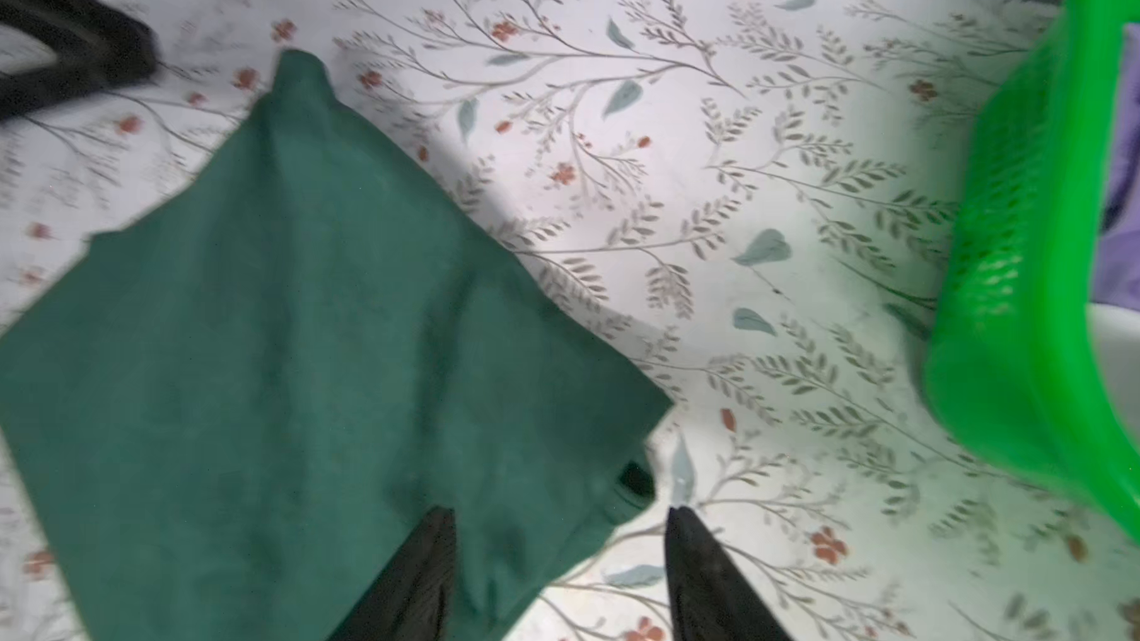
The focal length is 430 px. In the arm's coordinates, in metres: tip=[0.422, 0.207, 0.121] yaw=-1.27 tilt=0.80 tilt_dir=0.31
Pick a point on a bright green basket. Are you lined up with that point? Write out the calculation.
Bright green basket: pixel (994, 395)
Spot straight below the gripper: (562, 489)
Error right in the image ≈ 0.159 m
Error up in the image ≈ 0.030 m
Image right, in the arm's axes = (cos(yaw), sin(yaw)) = (cos(-1.27), sin(-1.27)) = (0.296, -0.955)
Image up, in the arm's axes = (-sin(yaw), cos(yaw)) = (0.955, 0.296)
Move = error right × image right + error up × image up = 0.159 × (0.296, -0.955) + 0.030 × (0.955, 0.296) = (0.076, -0.143) m
Target = tip + move = (0.422, 0.207) + (0.076, -0.143) = (0.498, 0.064) m
Length of the move = √(0.076² + (-0.143)²) = 0.162 m
Lined up (within 0.02 m)? 0.162 ≥ 0.02, so no
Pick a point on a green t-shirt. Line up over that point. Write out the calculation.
Green t-shirt: pixel (296, 363)
Spot straight below the gripper: (562, 489)
Error right in the image ≈ -0.123 m
Error up in the image ≈ 0.051 m
Image right, in the arm's axes = (cos(yaw), sin(yaw)) = (cos(-1.27), sin(-1.27)) = (0.296, -0.955)
Image up, in the arm's axes = (-sin(yaw), cos(yaw)) = (0.955, 0.296)
Move = error right × image right + error up × image up = -0.123 × (0.296, -0.955) + 0.051 × (0.955, 0.296) = (0.012, 0.133) m
Target = tip + move = (0.422, 0.207) + (0.012, 0.133) = (0.434, 0.340) m
Length of the move = √(0.012² + 0.133²) = 0.134 m
Lined up to begin with (within 0.02 m)? 0.134 ≥ 0.02, so no
